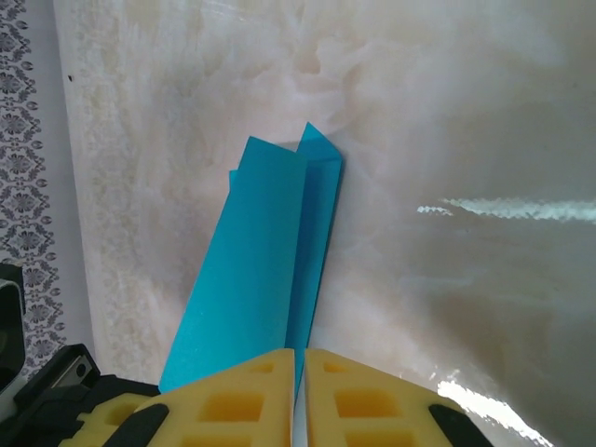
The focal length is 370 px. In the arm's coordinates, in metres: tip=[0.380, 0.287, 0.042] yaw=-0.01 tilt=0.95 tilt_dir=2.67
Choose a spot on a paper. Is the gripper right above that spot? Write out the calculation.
Paper: at (252, 270)
Where the gripper would land: (383, 334)
Gap right in the picture ≈ -0.026 m
Gap up in the picture ≈ 0.020 m
Picture right, in the arm's axes = (cos(yaw), sin(yaw)) = (cos(-0.01), sin(-0.01)) = (1.000, -0.010)
Picture up, in the arm's axes = (-sin(yaw), cos(yaw)) = (0.010, 1.000)
Move = gap right * picture right + gap up * picture up = -0.026 * (1.000, -0.010) + 0.020 * (0.010, 1.000) = (-0.026, 0.020) m
Target = tip + move = (0.380, 0.287) + (-0.026, 0.020) = (0.354, 0.307) m
Distance to move = sqrt((-0.026)^2 + 0.020^2) = 0.033 m
Lined up (within 0.02 m)? 0.033 >= 0.02, so no
